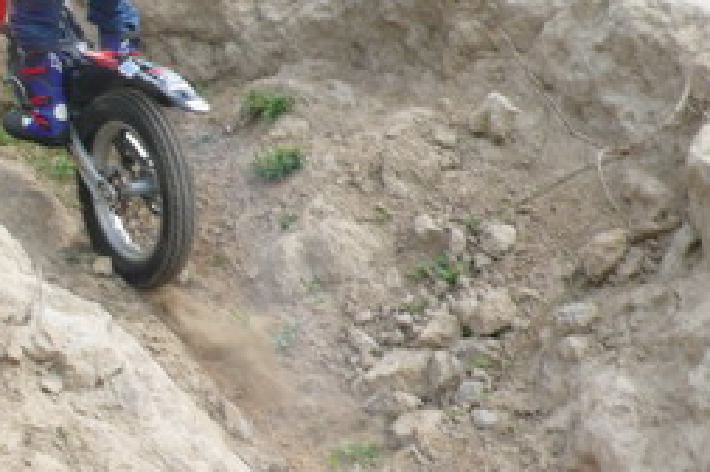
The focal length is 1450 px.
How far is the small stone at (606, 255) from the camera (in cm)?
502.0
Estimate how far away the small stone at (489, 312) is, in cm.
515.6
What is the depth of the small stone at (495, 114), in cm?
586.3
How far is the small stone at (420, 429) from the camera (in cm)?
484.0
